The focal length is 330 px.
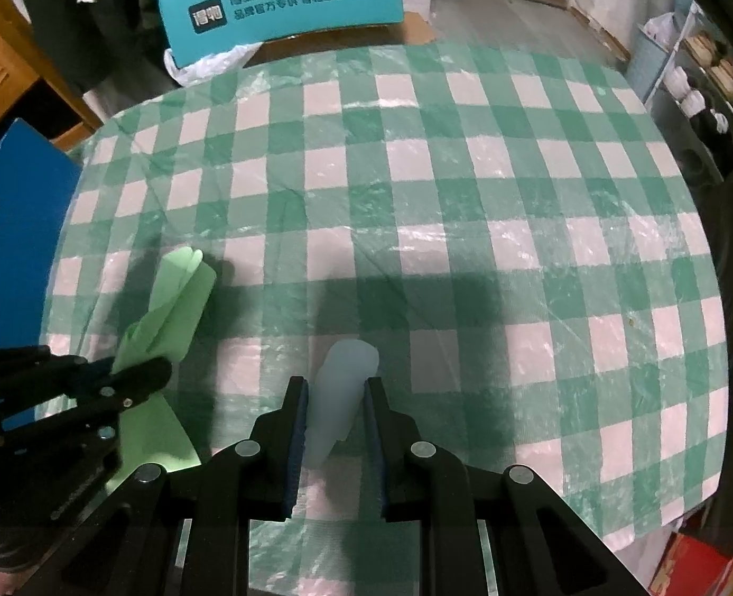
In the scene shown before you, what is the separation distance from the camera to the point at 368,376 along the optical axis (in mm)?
119

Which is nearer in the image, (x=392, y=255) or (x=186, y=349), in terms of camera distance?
(x=186, y=349)

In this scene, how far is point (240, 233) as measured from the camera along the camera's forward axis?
0.682ft

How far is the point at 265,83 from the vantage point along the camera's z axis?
228 mm

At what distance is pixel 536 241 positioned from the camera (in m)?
0.190

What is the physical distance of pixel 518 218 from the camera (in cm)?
19.6

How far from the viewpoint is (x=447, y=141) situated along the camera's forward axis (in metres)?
0.212

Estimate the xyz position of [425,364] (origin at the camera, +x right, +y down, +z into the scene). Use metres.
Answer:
(0.033, 0.036, 0.176)

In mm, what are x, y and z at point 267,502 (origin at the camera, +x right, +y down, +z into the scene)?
(-21, 45, 60)

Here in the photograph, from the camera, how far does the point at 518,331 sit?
0.176 metres

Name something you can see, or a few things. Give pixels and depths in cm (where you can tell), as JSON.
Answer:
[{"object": "teal sign", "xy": [284, 1]}, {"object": "pale blue sock", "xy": [342, 381], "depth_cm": 11.6}, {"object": "blue board", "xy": [14, 228]}, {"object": "round table", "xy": [453, 186], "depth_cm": 20.6}]

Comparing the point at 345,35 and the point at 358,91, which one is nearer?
the point at 358,91

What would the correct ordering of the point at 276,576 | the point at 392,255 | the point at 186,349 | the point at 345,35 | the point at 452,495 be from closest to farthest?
1. the point at 452,495
2. the point at 276,576
3. the point at 186,349
4. the point at 392,255
5. the point at 345,35

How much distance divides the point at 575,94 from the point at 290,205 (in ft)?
0.893

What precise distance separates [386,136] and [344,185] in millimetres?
52

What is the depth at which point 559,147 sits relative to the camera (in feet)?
0.664

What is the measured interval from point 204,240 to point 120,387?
123mm

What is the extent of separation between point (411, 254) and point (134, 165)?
25.8 cm
